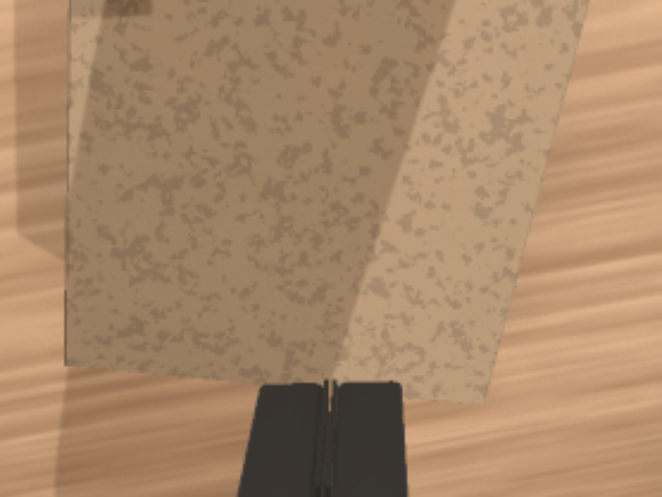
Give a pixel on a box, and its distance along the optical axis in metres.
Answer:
[301,148], 0.172 metres

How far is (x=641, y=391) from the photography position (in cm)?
25.5

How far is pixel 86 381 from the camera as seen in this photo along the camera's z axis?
25.5 centimetres

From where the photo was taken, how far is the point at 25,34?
19.7cm

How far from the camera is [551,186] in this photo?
216mm

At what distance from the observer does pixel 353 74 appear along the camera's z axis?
6.38 inches

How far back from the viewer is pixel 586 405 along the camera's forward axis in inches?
10.18
